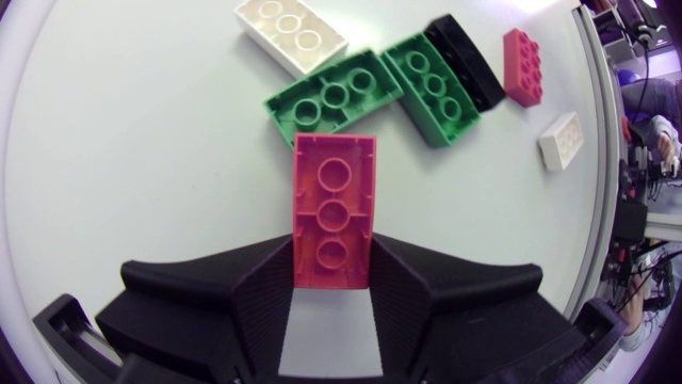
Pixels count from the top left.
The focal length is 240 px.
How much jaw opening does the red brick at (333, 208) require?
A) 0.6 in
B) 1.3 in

B)

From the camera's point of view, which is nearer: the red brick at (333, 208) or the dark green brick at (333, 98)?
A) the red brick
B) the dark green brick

A)

